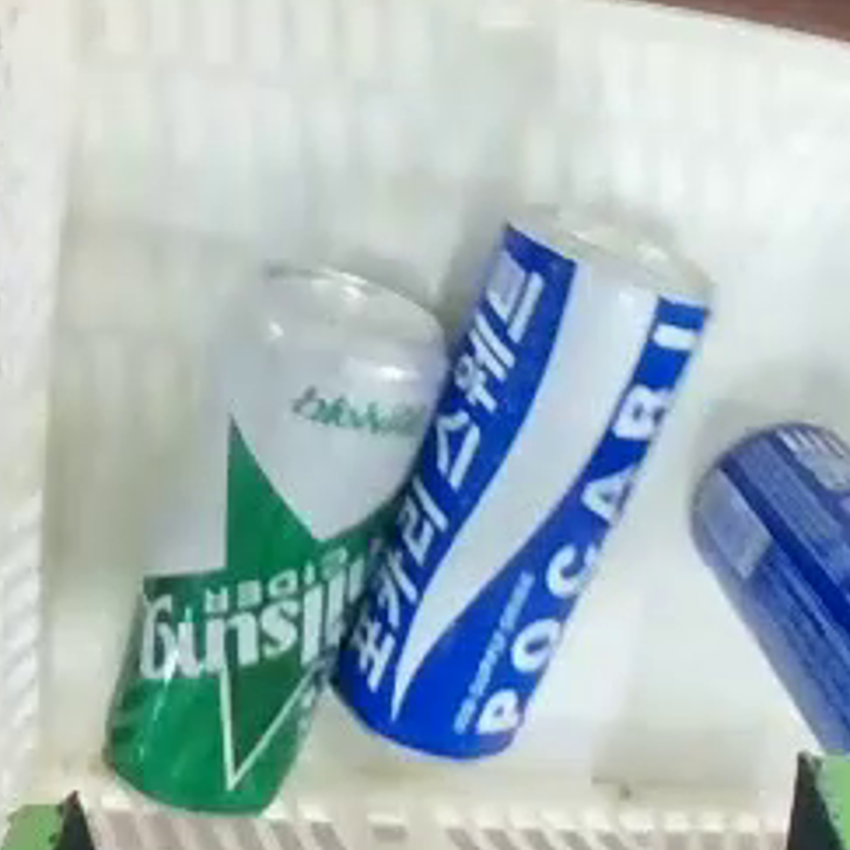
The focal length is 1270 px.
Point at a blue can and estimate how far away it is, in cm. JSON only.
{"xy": [515, 487], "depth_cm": 27.4}
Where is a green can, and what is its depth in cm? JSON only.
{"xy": [264, 561], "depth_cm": 30.5}
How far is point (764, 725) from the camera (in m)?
0.38
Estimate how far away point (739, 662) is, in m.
0.37
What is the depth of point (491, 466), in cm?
27.5
